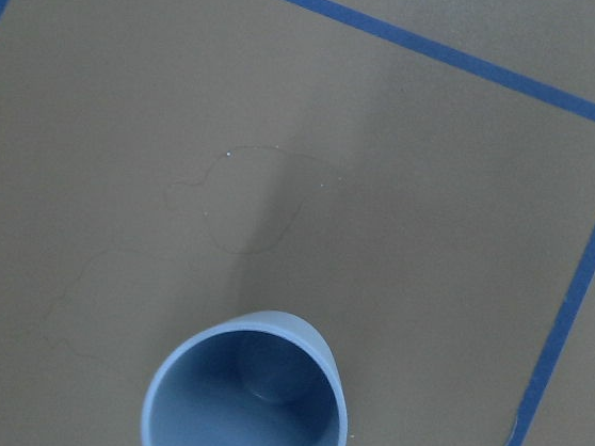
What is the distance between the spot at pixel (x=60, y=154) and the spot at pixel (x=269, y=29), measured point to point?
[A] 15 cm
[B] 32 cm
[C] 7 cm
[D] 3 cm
A
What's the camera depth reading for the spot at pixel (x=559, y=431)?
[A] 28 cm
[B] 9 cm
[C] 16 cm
A
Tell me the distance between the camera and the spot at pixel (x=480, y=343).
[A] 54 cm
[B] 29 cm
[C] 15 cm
B
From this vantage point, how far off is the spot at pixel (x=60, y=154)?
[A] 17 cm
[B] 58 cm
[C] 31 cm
C
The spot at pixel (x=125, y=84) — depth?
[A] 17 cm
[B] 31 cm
B
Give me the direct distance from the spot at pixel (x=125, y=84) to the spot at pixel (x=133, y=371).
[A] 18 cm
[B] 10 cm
A
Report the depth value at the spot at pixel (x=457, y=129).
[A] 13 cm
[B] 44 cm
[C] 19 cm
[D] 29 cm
D
